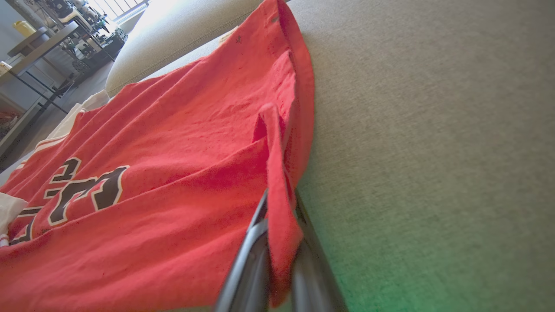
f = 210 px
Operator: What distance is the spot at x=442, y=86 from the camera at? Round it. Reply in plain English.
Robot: Maybe 5 inches.
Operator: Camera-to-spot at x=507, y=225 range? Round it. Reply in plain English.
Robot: Close to 3 inches.
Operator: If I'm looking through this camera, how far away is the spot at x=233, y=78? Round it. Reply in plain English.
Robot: Approximately 7 inches.
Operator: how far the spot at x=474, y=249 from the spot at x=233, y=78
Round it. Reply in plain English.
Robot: Just about 7 inches.
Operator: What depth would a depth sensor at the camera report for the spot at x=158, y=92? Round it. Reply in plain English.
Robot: The spot at x=158, y=92 sits about 8 inches away.
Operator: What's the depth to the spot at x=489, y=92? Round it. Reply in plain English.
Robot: The spot at x=489, y=92 sits about 4 inches away.
